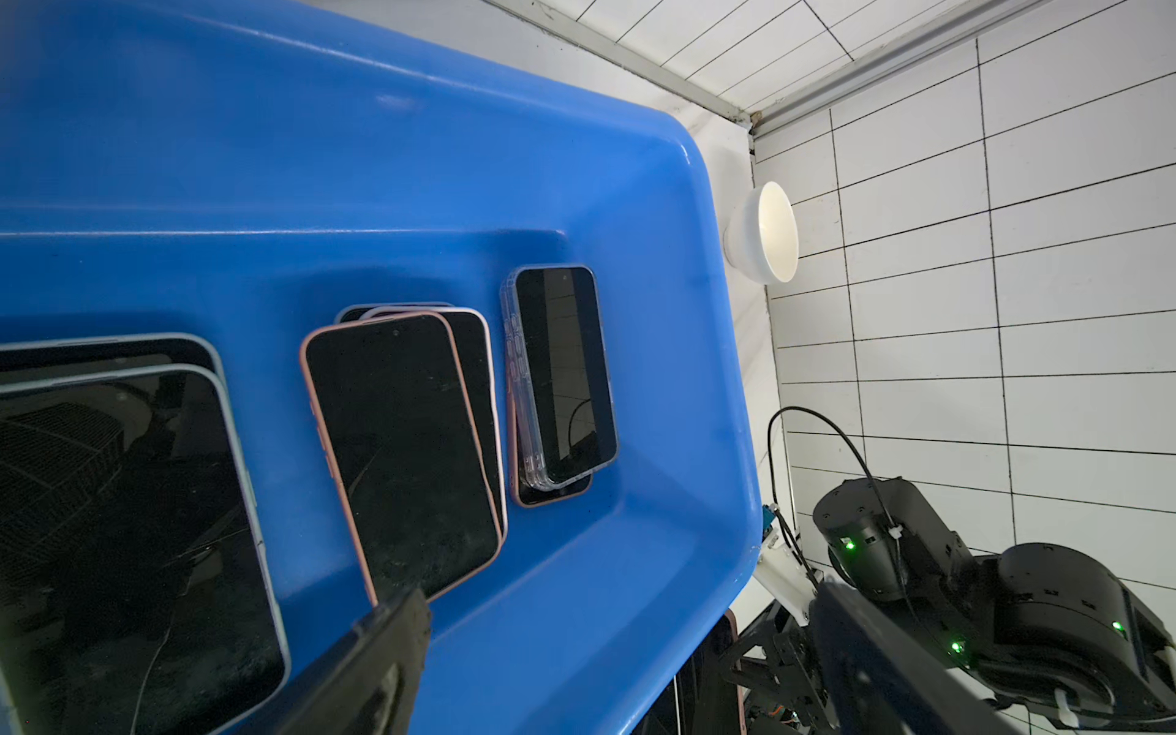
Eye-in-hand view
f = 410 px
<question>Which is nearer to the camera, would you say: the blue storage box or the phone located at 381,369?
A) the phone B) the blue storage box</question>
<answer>B)</answer>
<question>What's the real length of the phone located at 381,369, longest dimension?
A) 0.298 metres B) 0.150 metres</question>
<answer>B)</answer>
